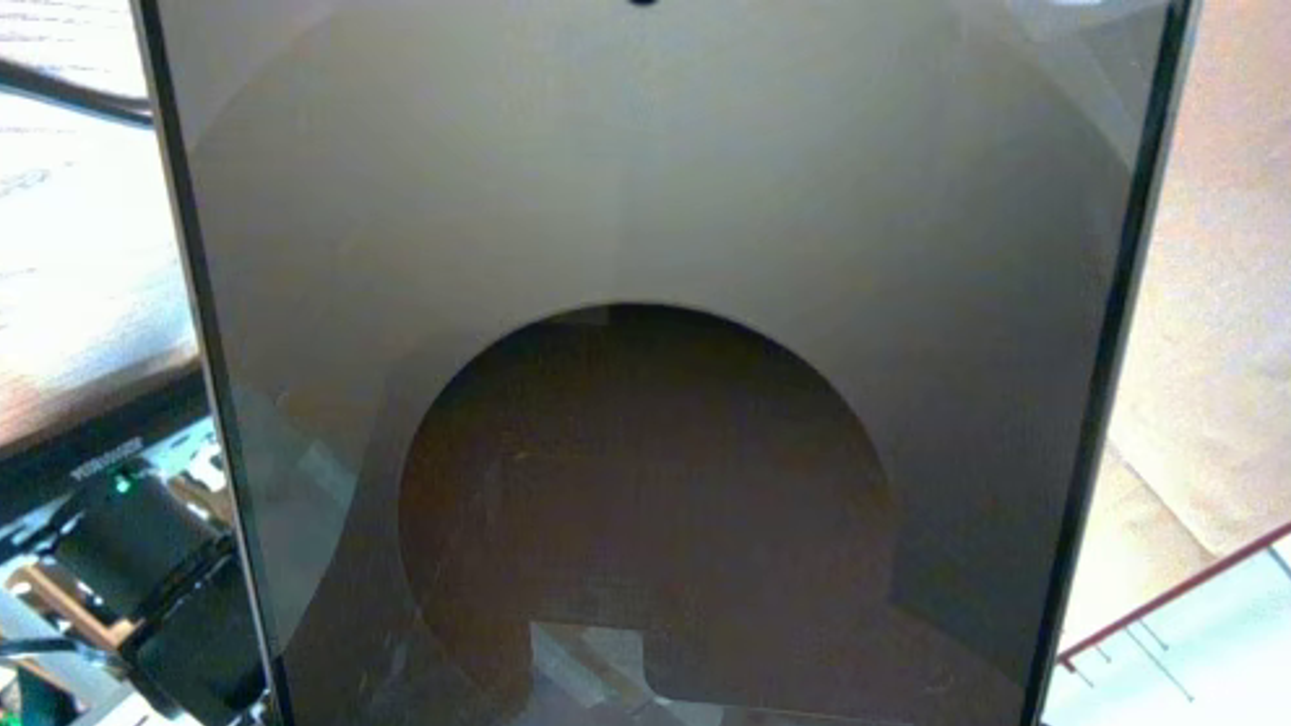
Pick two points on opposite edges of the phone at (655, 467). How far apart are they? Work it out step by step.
Real size ≈ 8.1 cm
Endpoints: (230, 467), (1094, 467)
Size in pixels = 1094 − 230 = 864 px
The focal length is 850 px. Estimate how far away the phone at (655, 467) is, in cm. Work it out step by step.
Distance from the camera = focal length × real size / size in pixels = 850 × 8.1 / 864 = 8.0 cm
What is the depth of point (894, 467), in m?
0.078
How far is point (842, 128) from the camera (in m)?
0.067
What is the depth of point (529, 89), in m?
0.067
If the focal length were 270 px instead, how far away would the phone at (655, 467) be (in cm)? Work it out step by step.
Distance from the camera = focal length × real size / size in pixels = 270 × 8.1 / 864 = 2.5 cm
